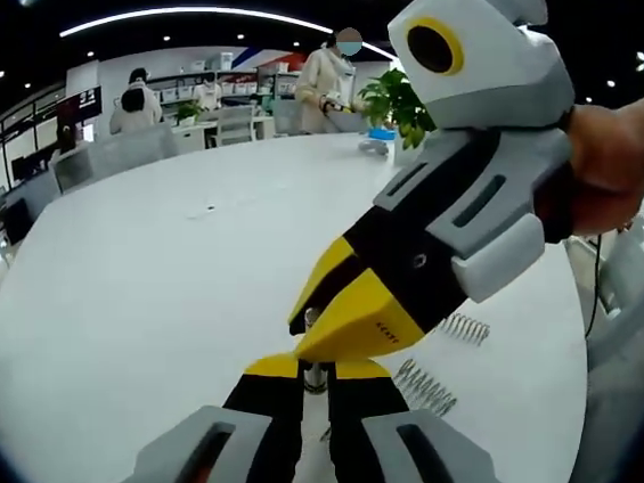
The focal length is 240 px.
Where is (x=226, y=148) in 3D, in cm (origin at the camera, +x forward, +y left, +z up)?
(86.2, 38.3, 37.2)

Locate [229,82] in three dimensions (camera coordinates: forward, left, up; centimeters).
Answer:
(414.4, 200.2, 346.8)

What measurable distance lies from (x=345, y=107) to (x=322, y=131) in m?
0.227

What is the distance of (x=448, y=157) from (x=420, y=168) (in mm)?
17

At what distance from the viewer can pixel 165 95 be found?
3.480 metres

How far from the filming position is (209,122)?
2602 millimetres

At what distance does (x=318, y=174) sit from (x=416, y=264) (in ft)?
1.691

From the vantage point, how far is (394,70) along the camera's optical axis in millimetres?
650

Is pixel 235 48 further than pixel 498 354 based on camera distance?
Yes

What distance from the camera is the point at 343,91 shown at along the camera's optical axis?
1.325 meters

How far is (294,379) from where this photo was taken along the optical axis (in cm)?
7.7

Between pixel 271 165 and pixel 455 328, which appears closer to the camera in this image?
pixel 455 328

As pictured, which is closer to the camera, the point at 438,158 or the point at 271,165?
the point at 438,158

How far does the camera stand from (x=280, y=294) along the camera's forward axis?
8.74 inches

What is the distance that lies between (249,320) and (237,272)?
0.068 metres

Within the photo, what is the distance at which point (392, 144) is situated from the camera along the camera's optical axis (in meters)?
1.170

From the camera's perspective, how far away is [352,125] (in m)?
1.400

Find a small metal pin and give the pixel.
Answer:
[315, 381]
